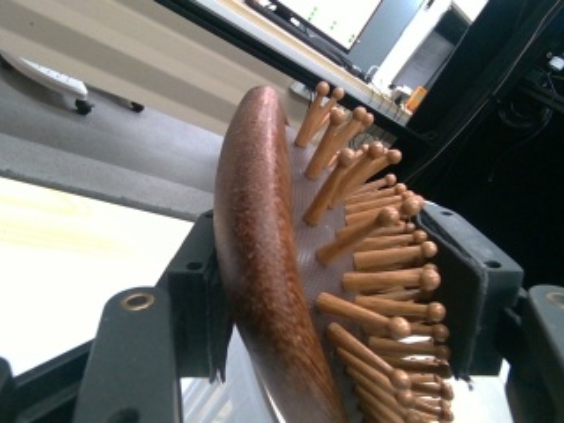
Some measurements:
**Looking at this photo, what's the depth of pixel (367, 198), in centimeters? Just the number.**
10.4

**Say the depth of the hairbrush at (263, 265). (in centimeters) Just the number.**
6.2

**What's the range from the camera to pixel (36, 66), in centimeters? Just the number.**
149.0

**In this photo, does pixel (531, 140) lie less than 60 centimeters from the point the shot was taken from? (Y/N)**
N

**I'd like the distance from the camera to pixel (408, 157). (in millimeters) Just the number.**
1350

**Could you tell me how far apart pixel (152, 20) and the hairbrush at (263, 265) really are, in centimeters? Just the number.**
122.1

